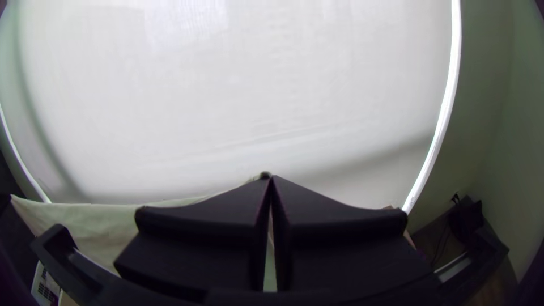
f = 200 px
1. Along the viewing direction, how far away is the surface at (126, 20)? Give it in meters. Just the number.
0.240
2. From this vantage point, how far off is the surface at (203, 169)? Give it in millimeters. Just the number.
429
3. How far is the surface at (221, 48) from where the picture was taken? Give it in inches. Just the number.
12.1
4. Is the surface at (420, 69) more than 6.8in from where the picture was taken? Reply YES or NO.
YES.
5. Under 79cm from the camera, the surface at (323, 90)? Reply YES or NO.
YES.
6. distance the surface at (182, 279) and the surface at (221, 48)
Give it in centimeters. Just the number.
33.6
